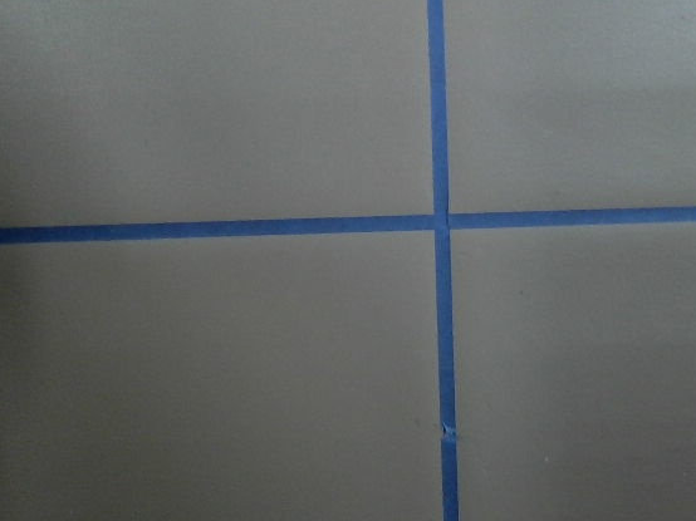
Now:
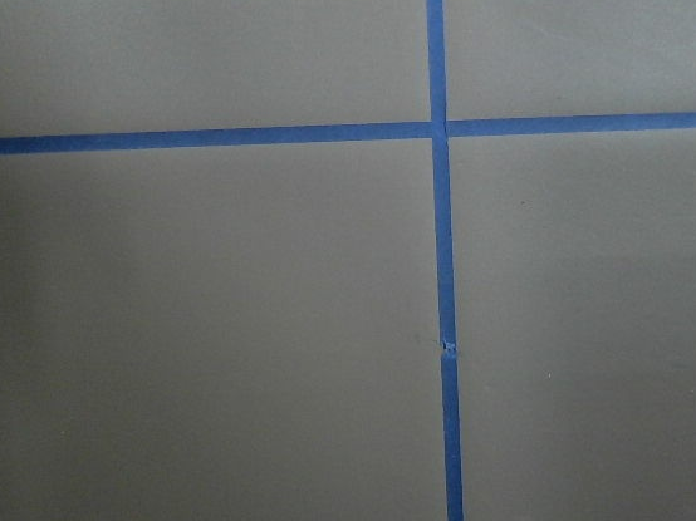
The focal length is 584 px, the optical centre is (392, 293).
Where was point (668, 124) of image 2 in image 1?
[662, 218]
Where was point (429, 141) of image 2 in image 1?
[431, 233]
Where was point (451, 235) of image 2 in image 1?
[452, 323]
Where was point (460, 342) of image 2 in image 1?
[459, 426]
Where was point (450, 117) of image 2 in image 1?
[452, 210]
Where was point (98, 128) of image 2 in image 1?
[109, 218]
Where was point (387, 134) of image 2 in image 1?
[391, 226]
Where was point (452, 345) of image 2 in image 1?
[452, 430]
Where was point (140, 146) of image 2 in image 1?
[150, 236]
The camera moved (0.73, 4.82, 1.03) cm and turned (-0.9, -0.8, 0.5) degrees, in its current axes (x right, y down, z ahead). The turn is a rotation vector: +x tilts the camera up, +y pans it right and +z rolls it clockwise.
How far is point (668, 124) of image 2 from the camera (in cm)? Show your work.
In image 1: (662, 218)
Lens distortion: small
Corrected for the turn = (662, 218) rotated by (0.9, 0.8, -0.5) degrees = (672, 206)
Parallax in y = 206 - 124 = 82 px
Pixels from centre = 206 - 293 = -87 px
Depth = (focal length * move down - pixels from centre * move ahead) / parallax = (584 * 4.82 - (-87) * 1.03) / 82 = (2814.88 - (-89.61)) / 82 = 2904.49 / 82 = 35.4 cm
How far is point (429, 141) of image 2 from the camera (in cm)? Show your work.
In image 1: (431, 233)
Lens distortion: small
Corrected for the turn = (431, 233) rotated by (0.9, 0.8, -0.5) degrees = (439, 223)
Parallax in y = 223 - 141 = 82 px
Pixels from centre = 223 - 293 = -70 px
Depth = (focal length * move down - pixels from centre * move ahead) / parallax = (584 * 4.82 - (-70) * 1.03) / 82 = (2814.88 - (-72.1)) / 82 = 2886.98 / 82 = 35.2 cm
